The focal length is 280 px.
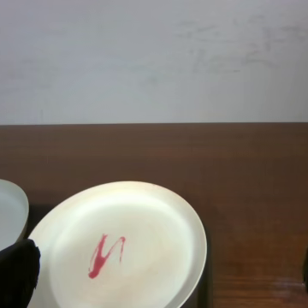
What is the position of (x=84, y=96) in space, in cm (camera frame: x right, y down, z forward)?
(-15.7, -13.1, 63.8)

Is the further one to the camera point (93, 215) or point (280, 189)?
point (280, 189)

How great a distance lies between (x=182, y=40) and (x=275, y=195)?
1.156 ft

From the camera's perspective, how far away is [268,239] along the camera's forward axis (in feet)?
1.04

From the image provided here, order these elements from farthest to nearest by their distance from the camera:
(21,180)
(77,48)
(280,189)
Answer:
(77,48)
(21,180)
(280,189)

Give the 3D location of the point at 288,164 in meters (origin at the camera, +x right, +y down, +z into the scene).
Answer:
(0.230, 0.017, 0.459)

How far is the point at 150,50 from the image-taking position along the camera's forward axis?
57.3 centimetres

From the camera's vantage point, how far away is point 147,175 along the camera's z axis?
460 millimetres

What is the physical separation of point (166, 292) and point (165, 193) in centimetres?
12.1

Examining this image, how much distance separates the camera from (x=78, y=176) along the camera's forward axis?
0.47 metres

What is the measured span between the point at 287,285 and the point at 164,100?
0.45 m

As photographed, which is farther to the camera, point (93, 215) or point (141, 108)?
point (141, 108)

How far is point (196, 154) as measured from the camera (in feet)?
1.67

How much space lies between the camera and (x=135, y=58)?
583 millimetres

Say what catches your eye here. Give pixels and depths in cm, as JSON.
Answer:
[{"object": "back white plate", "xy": [122, 244], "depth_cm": 31.6}]

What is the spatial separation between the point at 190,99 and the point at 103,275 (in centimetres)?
42.8

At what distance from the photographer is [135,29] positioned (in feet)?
1.82

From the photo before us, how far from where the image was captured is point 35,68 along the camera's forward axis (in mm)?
620
